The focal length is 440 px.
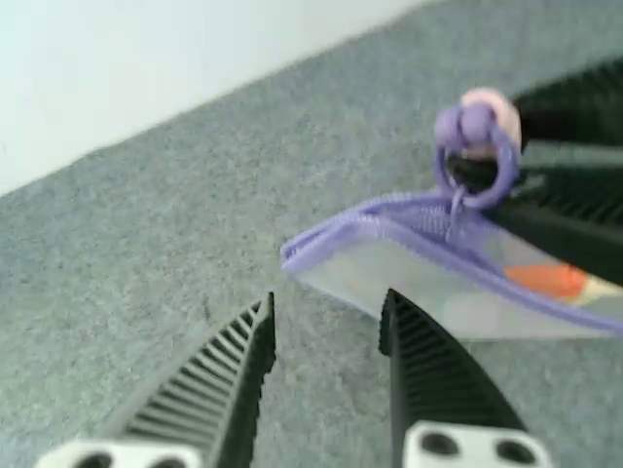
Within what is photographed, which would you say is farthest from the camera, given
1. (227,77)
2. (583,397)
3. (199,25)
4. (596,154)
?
(227,77)

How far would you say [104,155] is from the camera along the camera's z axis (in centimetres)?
49.4

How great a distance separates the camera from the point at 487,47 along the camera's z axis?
0.477 metres

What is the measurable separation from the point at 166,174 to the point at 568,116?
41.3cm

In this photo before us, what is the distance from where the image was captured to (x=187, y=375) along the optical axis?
95 mm

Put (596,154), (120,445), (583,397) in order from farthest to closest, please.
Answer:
(596,154) → (583,397) → (120,445)

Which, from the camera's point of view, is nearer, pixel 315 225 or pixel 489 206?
pixel 489 206

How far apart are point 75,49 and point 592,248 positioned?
45.5 cm

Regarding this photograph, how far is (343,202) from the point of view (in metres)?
0.415

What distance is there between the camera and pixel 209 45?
460 mm

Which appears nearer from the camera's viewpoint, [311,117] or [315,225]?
[315,225]

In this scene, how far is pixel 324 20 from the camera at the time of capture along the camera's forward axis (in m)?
0.491

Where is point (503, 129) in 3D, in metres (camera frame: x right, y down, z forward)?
(0.048, -0.026, 0.108)

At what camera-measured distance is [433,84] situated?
46.5 centimetres

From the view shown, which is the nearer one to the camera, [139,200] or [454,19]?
[139,200]

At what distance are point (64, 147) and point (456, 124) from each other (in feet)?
1.597

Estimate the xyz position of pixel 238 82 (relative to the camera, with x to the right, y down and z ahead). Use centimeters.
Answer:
(-8.1, -17.5, 50.6)

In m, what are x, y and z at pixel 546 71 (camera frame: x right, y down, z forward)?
(0.240, -0.166, 0.447)

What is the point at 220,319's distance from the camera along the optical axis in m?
0.380

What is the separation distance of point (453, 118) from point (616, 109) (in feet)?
0.144

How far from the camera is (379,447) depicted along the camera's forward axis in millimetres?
315

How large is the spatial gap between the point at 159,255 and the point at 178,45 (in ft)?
0.700

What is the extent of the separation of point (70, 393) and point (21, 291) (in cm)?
12.5
